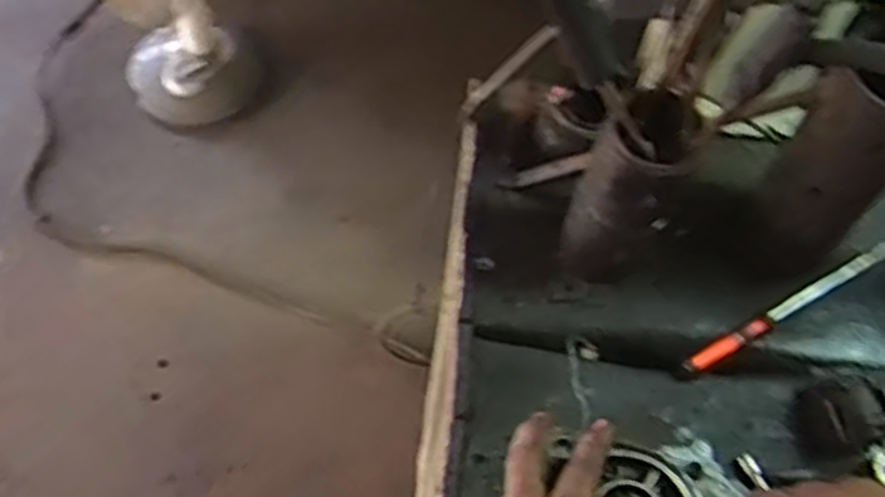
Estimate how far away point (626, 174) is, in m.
0.726
